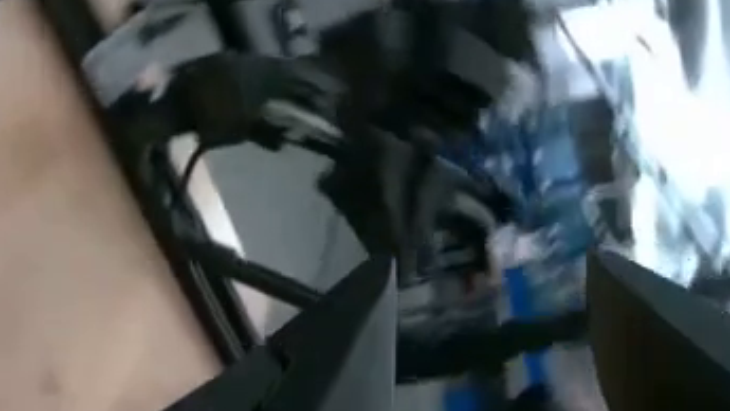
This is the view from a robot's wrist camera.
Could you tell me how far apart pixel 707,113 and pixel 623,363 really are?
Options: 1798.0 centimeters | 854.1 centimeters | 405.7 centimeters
405.7 centimeters
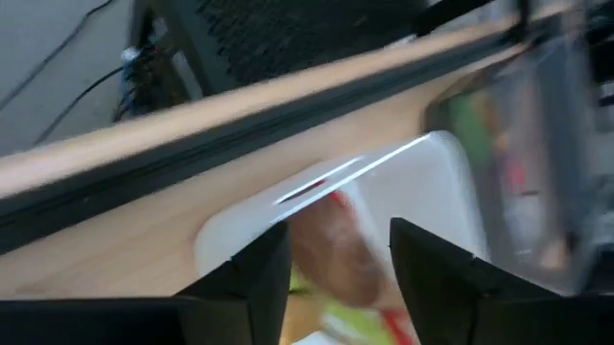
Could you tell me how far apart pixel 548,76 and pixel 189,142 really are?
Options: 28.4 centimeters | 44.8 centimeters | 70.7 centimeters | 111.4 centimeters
44.8 centimeters
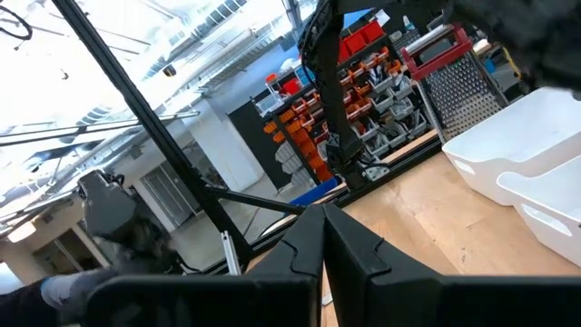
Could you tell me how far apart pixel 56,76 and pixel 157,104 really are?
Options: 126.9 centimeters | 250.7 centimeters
126.9 centimeters
